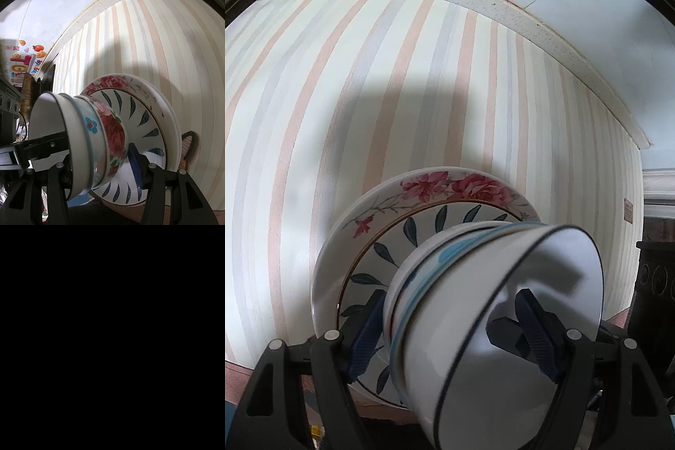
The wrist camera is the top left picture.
[request] Distance of the spot at <64, 66> from the lens?
[reply] 348 mm
[request] Distance of the spot at <104, 50> from the lens?
[reply] 208 mm
[request] Distance of the spot at <140, 82> from the lens?
[reply] 111 mm
[request] Distance of the spot at <57, 59> from the lens?
[reply] 422 mm
[request] Distance of the spot at <189, 167> from the lens?
[reply] 103 mm
[request] Distance of the spot at <120, 34> from the lens?
[reply] 179 mm
[request] Find the distance between the spot at <85, 77> and the camera.
[reply] 252 mm
